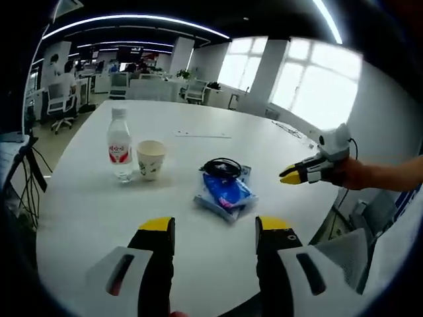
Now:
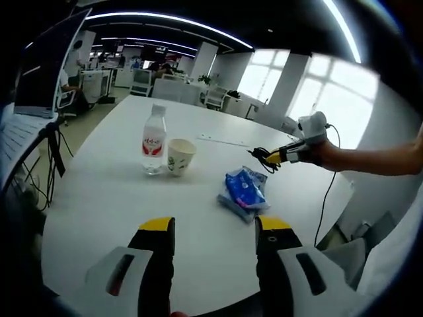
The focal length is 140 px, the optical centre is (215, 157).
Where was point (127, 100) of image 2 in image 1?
[103, 105]
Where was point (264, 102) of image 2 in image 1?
[245, 90]
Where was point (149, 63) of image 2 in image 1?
[126, 64]
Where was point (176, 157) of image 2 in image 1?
[146, 161]
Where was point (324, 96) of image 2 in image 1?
[307, 79]
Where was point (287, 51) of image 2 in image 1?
[265, 38]
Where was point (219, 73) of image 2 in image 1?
[197, 67]
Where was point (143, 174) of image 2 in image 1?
[116, 182]
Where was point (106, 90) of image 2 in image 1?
[86, 98]
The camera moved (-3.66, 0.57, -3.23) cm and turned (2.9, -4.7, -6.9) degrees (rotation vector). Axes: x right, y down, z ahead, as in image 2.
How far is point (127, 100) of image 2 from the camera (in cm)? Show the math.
Same point in image 1: (103, 105)
Lens distortion: too large to triangulate
Depth: about 74.5 cm
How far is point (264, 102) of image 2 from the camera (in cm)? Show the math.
Same point in image 1: (245, 90)
Lens distortion: too large to triangulate
Depth: about 326.1 cm
